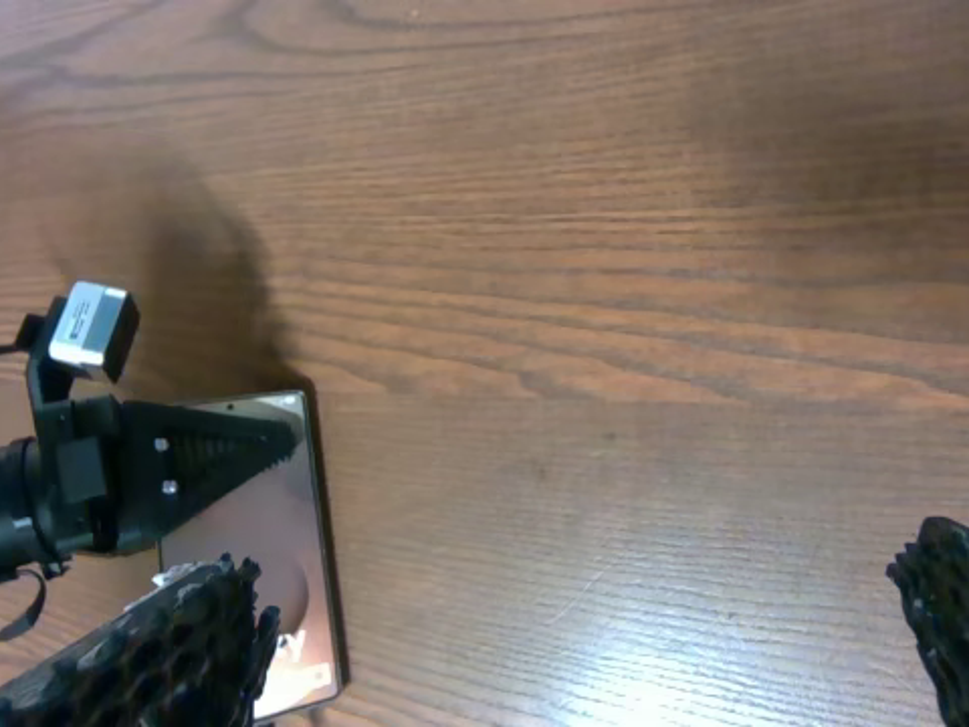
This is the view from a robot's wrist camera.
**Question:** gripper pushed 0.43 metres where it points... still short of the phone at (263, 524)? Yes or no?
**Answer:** no

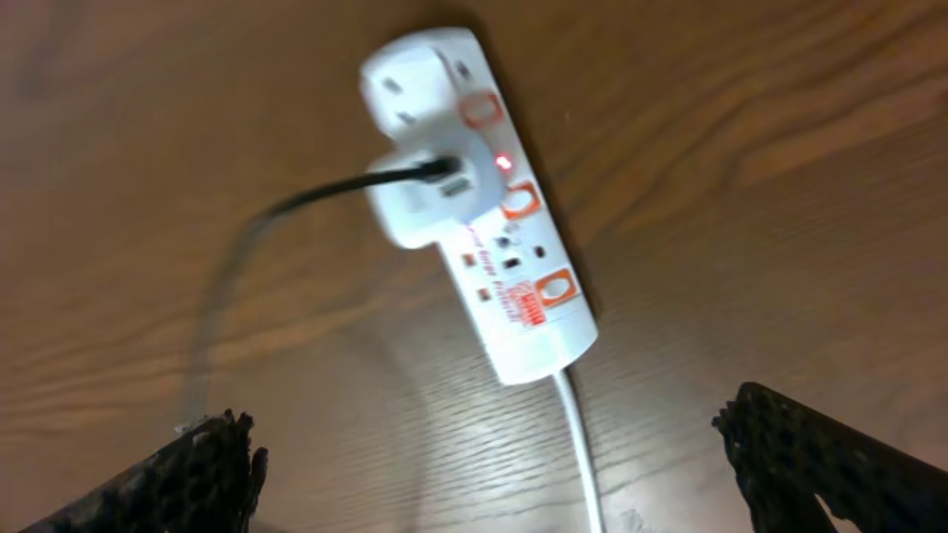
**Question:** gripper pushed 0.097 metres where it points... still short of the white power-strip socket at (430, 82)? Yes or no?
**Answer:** yes

